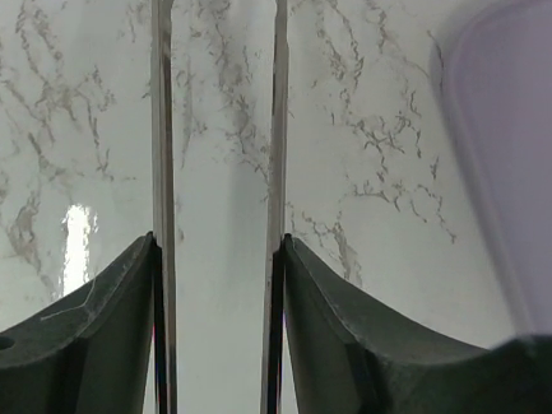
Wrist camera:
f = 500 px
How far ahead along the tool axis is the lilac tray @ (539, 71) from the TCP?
0.102 meters
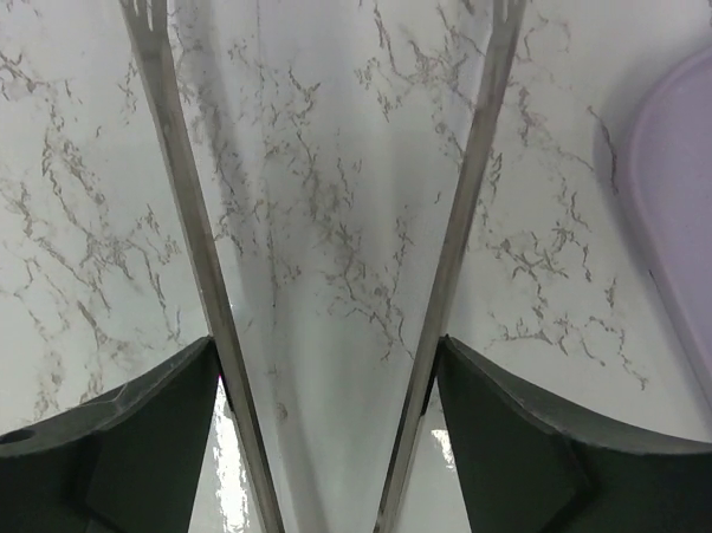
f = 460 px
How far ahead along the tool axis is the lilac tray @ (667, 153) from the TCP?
0.048 meters
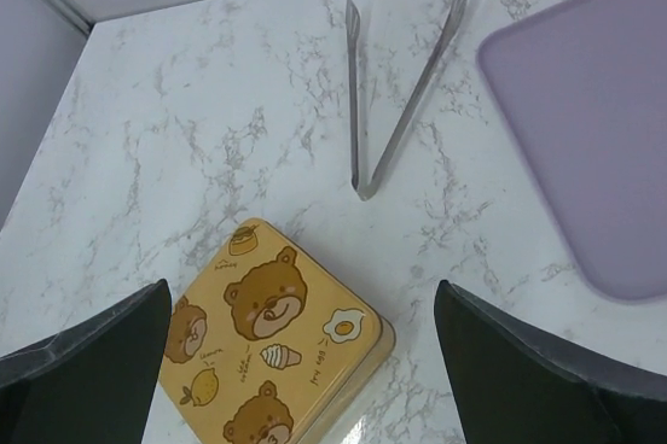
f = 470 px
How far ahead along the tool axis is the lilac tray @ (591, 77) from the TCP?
0.313 meters
